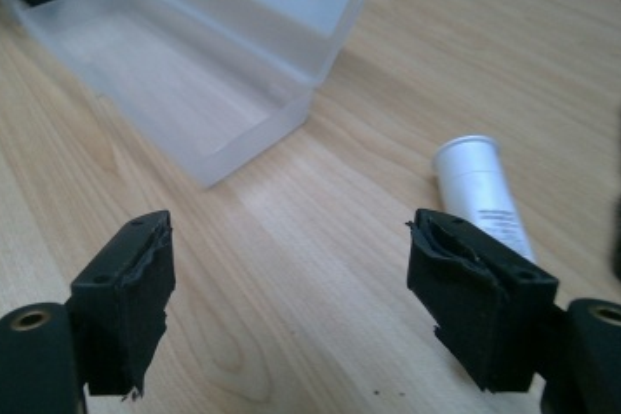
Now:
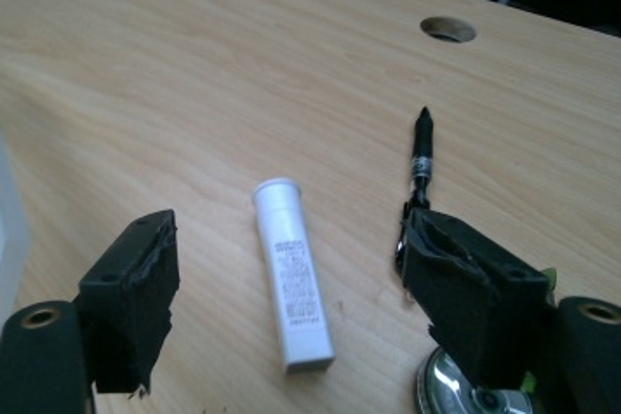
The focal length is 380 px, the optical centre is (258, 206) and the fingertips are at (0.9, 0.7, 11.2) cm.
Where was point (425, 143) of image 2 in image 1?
out of view
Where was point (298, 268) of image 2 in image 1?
[511, 243]
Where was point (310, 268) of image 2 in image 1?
[526, 245]
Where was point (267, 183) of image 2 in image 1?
[459, 140]
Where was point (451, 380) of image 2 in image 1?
out of view
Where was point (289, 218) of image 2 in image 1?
[491, 182]
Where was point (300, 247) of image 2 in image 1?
[510, 219]
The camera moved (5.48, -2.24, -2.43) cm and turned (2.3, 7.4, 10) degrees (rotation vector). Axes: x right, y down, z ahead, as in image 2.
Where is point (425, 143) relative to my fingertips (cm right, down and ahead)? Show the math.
In image 1: out of view, so can't triangulate
Estimated depth ≈ 23.6 cm
Right of the camera = (x - centre x) * depth / focal length = (425 - 258) * 23.6 / 380 = 10.4 cm
Down from the camera = (y - centre y) * depth / focal length = (143 - 206) * 23.6 / 380 = -3.9 cm
Offset = (right, down, depth) - fingertips = (10.4, -3.9, 23.6) - (0.9, 0.7, 11.2) = (9.5, -4.6, 12.4) cm
Between the fingers? no
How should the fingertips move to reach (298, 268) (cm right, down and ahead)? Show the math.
In image 1: (511, 243)
Lens distortion: small
With the camera's turn undone = (511, 243) rotated by (-2.3, -7.4, -10) degrees = (450, 218)
Shift in x = 450 - 298 = 152 px
Pixels from centre = 450 - 258 = 192 px
Depth = (focal length * move right - pixels from centre * move ahead) / shift = (380 * 5.48 - 192 * (-2.43)) / 152 = (2082.4 - (-466.56)) / 152 = 2548.96 / 152 = 16.8 cm
Right of the camera = (x - centre x) * depth / focal length = (298 - 258) * 16.8 / 380 = 1.8 cm
Down from the camera = (y - centre y) * depth / focal length = (268 - 206) * 16.8 / 380 = 2.7 cm
Offset = (right, down, depth) - fingertips = (1.8, 2.7, 16.8) - (0.9, 0.7, 11.2) = (0.9, 2.0, 5.6) cm
Between the fingers? no
